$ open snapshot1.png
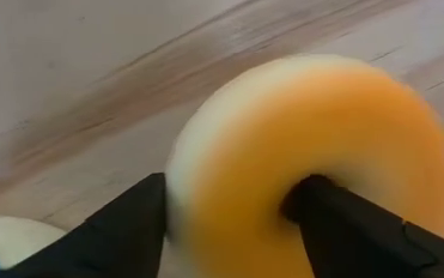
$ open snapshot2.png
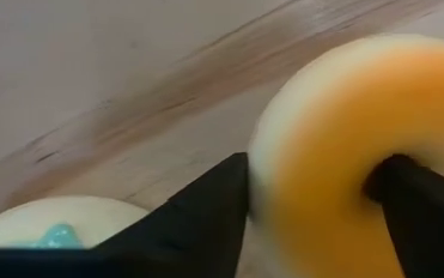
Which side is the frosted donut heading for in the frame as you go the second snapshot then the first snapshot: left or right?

Left.

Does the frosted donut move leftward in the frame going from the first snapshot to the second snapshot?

No.

